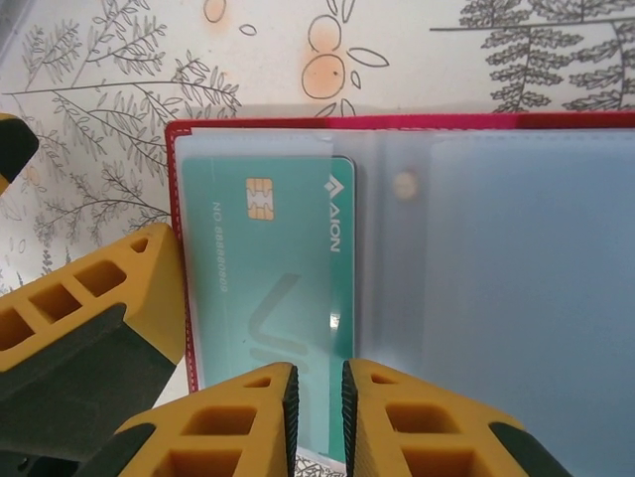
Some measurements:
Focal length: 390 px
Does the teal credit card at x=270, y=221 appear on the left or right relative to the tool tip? That's left.
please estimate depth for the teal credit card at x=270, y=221 The teal credit card at x=270, y=221 sits about 104 mm away.
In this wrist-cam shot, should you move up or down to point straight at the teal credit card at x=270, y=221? Direction: up.
